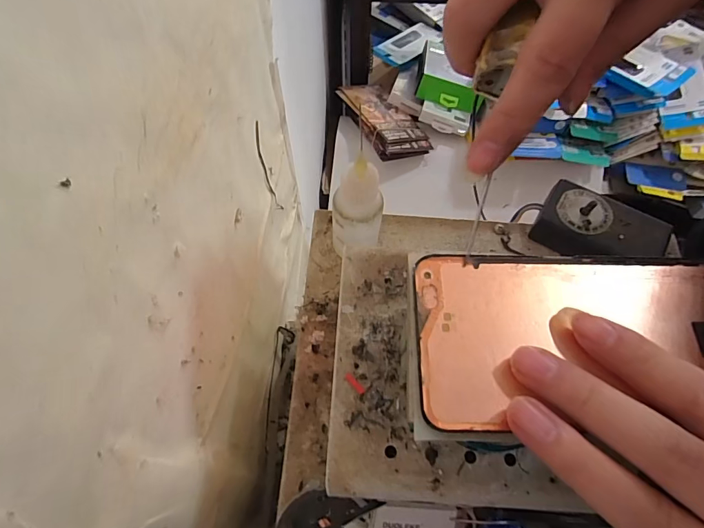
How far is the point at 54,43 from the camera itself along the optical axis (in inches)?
5.43

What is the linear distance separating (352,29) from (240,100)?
67.7 cm

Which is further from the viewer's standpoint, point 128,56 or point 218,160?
point 218,160

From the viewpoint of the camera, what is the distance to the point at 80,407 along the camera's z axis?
0.16 metres

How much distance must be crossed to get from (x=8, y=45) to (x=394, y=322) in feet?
0.63

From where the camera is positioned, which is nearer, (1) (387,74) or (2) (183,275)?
(2) (183,275)

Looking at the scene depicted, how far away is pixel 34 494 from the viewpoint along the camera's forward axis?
0.456 feet

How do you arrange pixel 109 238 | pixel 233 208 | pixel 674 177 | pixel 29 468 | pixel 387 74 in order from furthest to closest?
1. pixel 387 74
2. pixel 674 177
3. pixel 233 208
4. pixel 109 238
5. pixel 29 468

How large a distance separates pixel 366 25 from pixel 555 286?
0.87 m

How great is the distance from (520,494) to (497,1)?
0.22m

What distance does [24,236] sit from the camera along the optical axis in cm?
13.0

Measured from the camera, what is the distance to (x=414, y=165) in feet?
2.92

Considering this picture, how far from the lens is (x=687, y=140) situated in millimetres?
830

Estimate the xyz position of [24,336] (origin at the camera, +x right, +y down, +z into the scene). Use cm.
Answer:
(-10.5, 2.3, 13.1)

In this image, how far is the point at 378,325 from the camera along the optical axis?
0.23 meters

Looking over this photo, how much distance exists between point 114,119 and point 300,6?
779 mm

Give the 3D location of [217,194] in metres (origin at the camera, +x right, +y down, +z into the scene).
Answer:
(-0.094, -0.049, 0.286)

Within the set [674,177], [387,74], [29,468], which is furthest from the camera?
[387,74]

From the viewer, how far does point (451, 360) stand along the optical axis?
0.547 ft

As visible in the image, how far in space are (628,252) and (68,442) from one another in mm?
355

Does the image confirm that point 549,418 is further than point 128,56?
No

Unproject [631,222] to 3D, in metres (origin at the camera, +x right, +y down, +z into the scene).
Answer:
(0.213, -0.031, 0.311)

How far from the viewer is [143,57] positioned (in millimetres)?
189
